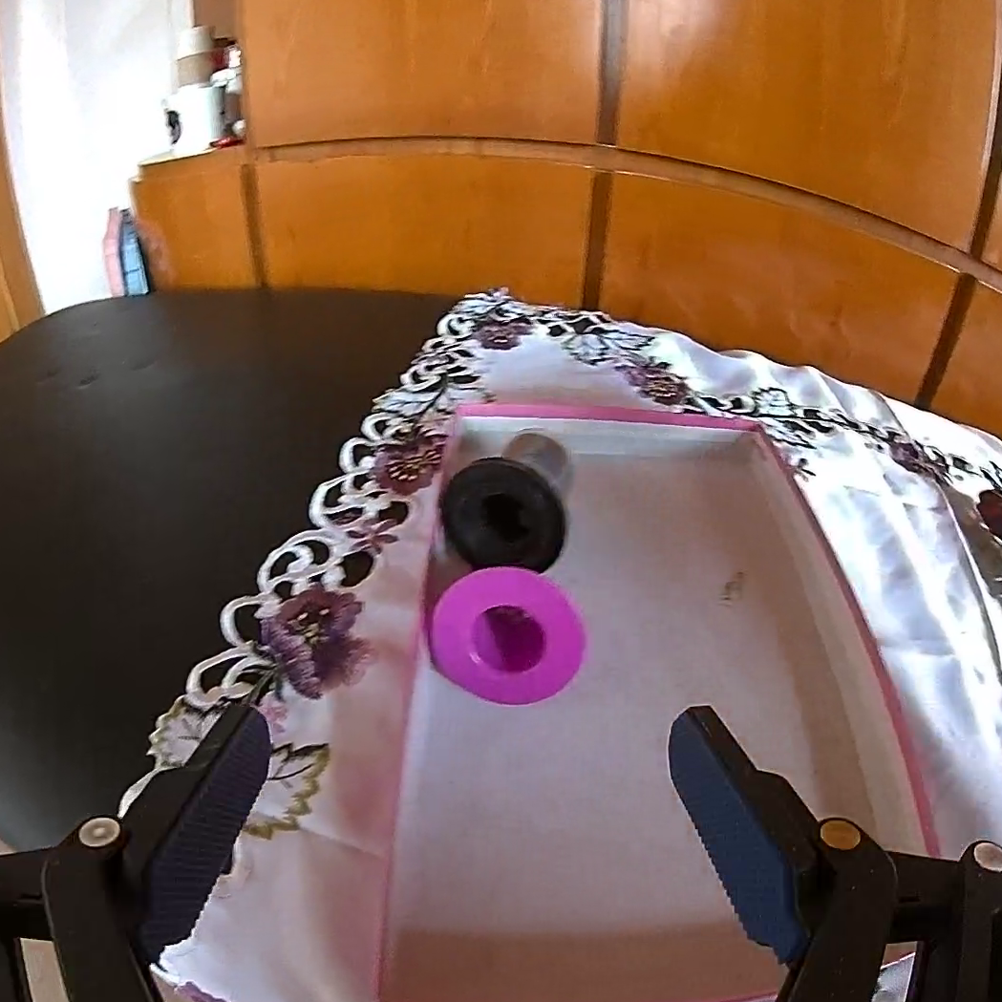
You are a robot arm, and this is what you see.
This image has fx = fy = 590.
The white embroidered cloth at (315, 664): which way does the pink-edged tray at (554, 884) have to move to get there, right or left? left
Imagine someone sliding the white embroidered cloth at (315, 664) over to the magenta spool at (506, 633). Right or left, in the image? right
Does the magenta spool at (506, 633) come in narrower than 7 centimeters? Write 1 for yes and 0 for no. 1
To drag the pink-edged tray at (554, 884) across to the magenta spool at (506, 633), does it go up or down in the image? up
